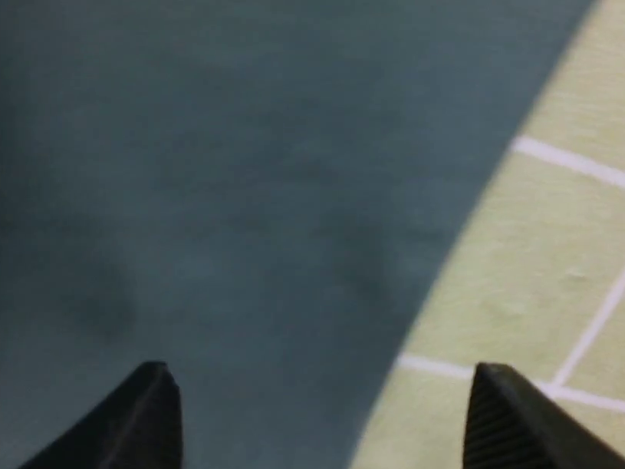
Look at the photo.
Q: Estimate the depth separation of the surface at <610, 292> relative to the surface at <87, 205>. Answer in centimetres. Leave out the unit.
A: 2.4
Q: the depth at the surface at <456, 207> in centimetres? Leave out the unit.
A: 13.8
Q: How far from the surface at <456, 207> is the surface at <617, 129> in centimetres? Leave out the unit.
A: 3.4
